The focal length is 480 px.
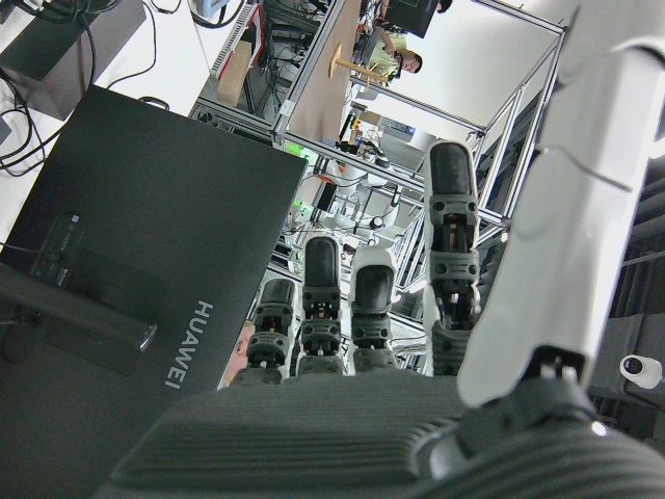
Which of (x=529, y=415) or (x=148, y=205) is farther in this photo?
(x=148, y=205)

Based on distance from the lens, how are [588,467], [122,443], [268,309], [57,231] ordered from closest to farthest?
1. [588,467]
2. [268,309]
3. [122,443]
4. [57,231]

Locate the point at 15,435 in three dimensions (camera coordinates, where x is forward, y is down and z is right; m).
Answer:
(0.561, 0.213, -0.374)

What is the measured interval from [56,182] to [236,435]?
0.637 meters

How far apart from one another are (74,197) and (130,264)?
11.7 centimetres

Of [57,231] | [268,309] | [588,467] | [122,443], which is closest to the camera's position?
[588,467]

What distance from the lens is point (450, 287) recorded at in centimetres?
16.6

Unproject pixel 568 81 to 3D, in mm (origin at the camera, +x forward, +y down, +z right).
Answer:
(87, -31, 42)

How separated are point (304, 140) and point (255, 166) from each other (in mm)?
1781

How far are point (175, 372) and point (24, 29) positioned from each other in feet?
1.567

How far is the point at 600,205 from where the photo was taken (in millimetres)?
77

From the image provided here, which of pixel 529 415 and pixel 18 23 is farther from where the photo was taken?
pixel 18 23

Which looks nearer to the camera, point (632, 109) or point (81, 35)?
point (632, 109)

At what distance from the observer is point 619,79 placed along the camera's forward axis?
7.9cm

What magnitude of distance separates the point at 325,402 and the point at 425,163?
0.417 ft

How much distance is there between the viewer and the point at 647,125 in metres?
0.079

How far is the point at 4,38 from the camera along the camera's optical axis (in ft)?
1.958

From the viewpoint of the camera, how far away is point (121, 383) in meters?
0.565

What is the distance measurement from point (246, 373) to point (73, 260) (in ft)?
1.670

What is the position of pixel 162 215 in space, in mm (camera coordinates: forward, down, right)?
(600, -47, -213)

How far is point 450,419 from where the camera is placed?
0.087 meters

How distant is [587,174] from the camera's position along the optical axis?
7.9 cm

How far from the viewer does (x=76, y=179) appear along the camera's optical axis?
61.2 centimetres
